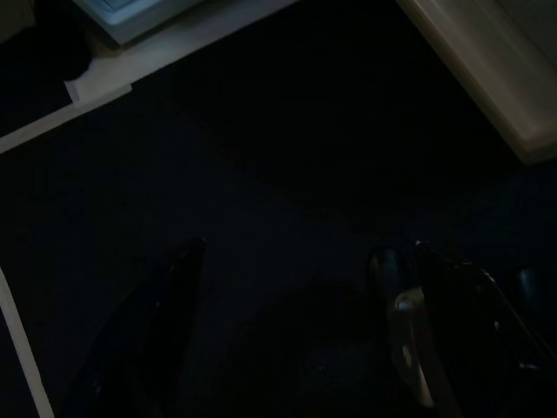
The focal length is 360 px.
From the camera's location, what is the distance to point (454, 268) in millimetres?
82

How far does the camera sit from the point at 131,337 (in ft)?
0.22

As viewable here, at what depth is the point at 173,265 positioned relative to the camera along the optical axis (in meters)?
0.08

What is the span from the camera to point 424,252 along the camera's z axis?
0.10 metres
